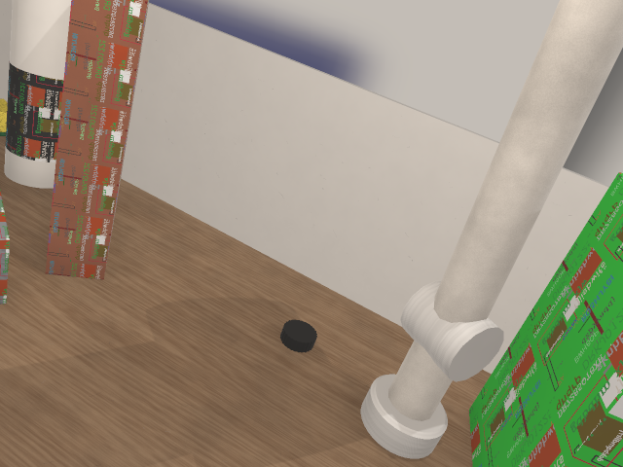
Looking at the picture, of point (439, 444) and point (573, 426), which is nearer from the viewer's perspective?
point (573, 426)

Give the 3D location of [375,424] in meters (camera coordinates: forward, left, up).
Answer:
(0.448, -0.060, -0.179)

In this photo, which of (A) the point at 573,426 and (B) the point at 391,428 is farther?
(B) the point at 391,428

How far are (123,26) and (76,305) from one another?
0.898 feet

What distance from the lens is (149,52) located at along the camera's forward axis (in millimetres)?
1090

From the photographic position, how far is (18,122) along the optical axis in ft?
2.048

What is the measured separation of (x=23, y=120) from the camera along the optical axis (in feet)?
2.040

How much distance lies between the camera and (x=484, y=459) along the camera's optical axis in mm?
444

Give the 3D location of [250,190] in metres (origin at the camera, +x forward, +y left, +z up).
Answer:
(1.086, 0.138, 0.098)

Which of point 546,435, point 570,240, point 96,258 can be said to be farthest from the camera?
point 570,240

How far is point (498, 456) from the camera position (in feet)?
1.371

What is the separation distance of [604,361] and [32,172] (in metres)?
0.688

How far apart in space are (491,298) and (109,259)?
0.431 m

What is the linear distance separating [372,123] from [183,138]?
18.04 inches

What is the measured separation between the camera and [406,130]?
91.1 cm

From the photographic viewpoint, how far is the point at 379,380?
1.568ft

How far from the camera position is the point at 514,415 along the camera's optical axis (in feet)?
1.380
